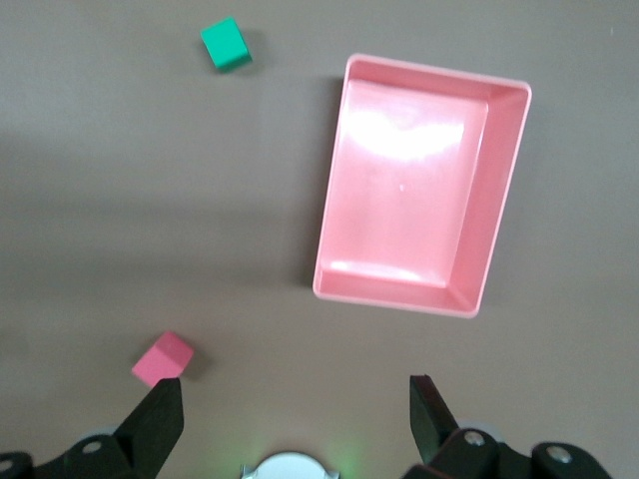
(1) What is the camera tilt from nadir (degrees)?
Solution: 13
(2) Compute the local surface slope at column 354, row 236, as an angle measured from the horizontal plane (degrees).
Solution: 1
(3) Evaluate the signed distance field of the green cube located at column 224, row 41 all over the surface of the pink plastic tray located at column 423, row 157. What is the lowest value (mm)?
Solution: 133
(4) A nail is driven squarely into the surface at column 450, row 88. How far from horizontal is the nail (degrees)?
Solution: 6
